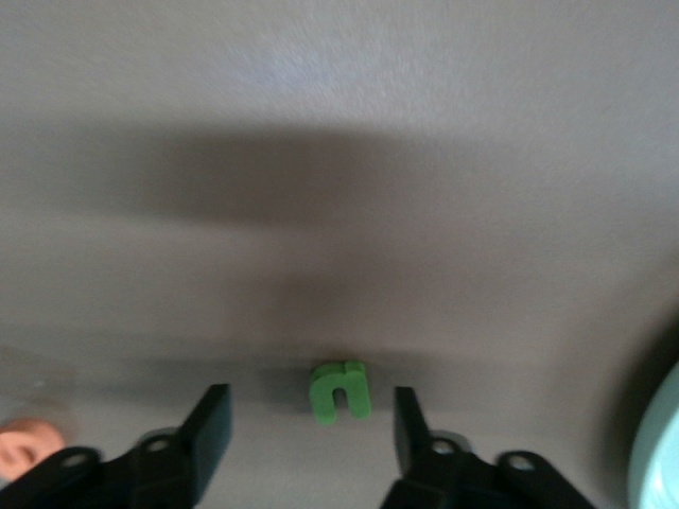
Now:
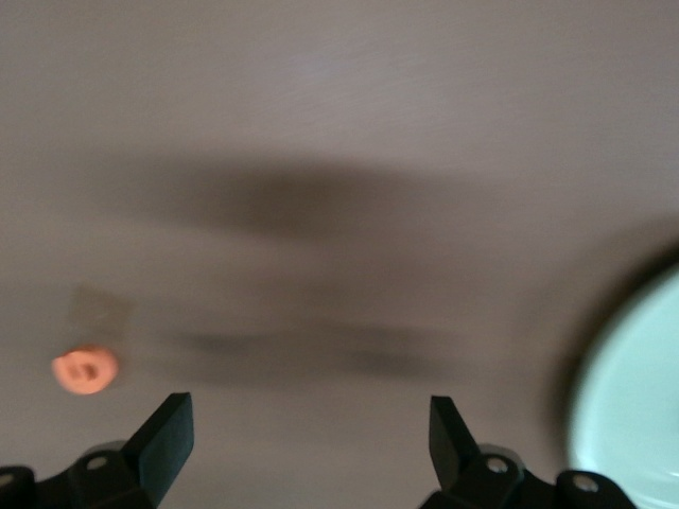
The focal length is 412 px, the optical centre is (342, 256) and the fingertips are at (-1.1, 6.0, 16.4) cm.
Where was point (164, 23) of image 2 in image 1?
out of view
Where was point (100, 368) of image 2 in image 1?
[40, 449]
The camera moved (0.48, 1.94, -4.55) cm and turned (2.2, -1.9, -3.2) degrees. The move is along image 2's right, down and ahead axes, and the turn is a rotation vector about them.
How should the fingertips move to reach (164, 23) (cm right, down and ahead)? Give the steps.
Match in image 1: out of view, so can't triangulate
Depth by eye ≈ 17.4 cm
Right of the camera ≈ -7.6 cm
Down from the camera ≈ -10.0 cm
From the fingertips = (right, down, depth) − fingertips = (-7.6, -10.0, 17.4) − (-1.1, 6.0, 16.4) = (-6.5, -16.0, 1.0) cm
Between the fingers? no
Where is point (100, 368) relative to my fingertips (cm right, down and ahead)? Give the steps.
Match in image 1: (40, 449)
Lens distortion: small
With the camera's turn undone = (40, 449) rotated by (-2.2, 1.9, 3.2) degrees = (45, 447)
Shift in y = 447 − 368 = 79 px
Pixels from centre = 447 − 256 = 191 px
Depth = (focal length × move down − pixels from centre × move ahead) / shift = (412 × 1.94 − 191 × (-4.55)) / 79 = (799.28 − (-869.05)) / 79 = 1668.33 / 79 = 21.1 cm
Right of the camera = (x − centre x) × depth / focal length = (100 − 342) × 21.1 / 412 = -12.4 cm
Down from the camera = (y − centre y) × depth / focal length = (368 − 256) × 21.1 / 412 = 5.7 cm
From the fingertips = (right, down, depth) − fingertips = (-12.4, 5.7, 21.1) − (-1.1, 6.0, 16.4) = (-11.3, -0.3, 4.7) cm
Between the fingers? no
